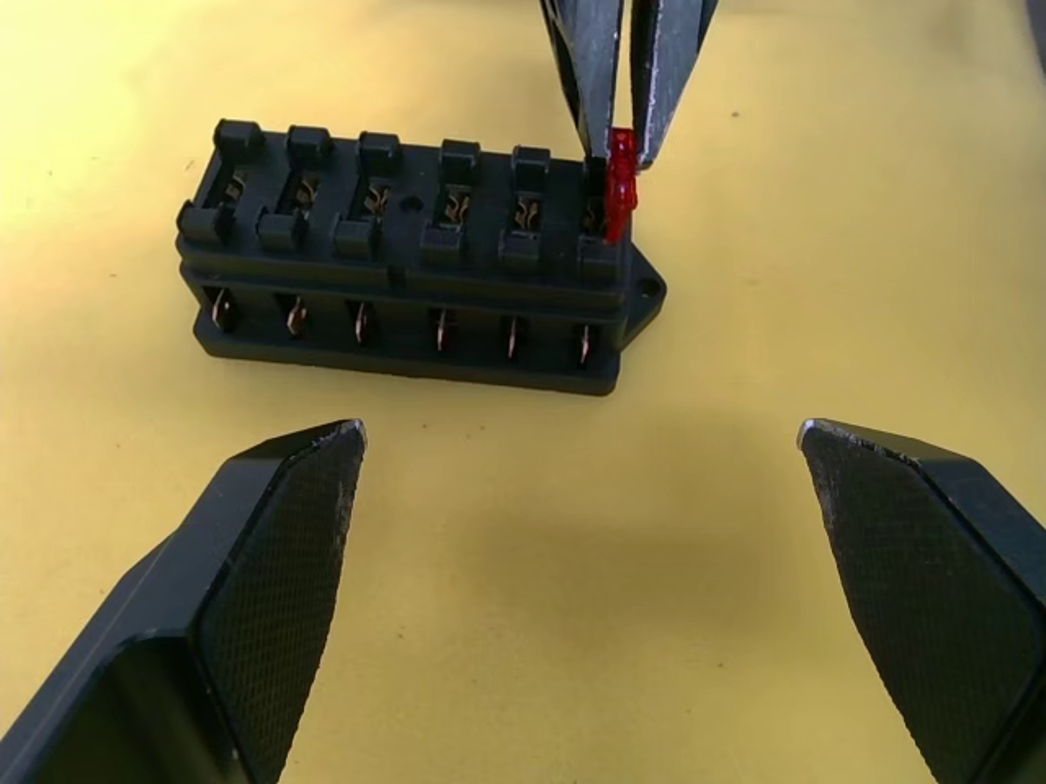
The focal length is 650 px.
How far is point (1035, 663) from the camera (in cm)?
5.7
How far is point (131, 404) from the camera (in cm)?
13.7
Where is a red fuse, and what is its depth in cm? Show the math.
Pixel: (623, 188)
Opposite edges: (621, 128), (621, 236)
Size in the image = 236 - 128 = 108 px
True size ~ 1.9 cm
Distance = focal length * true size / size in the image = 650 * 1.9 / 108 = 11.4 cm
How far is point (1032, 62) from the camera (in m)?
0.196
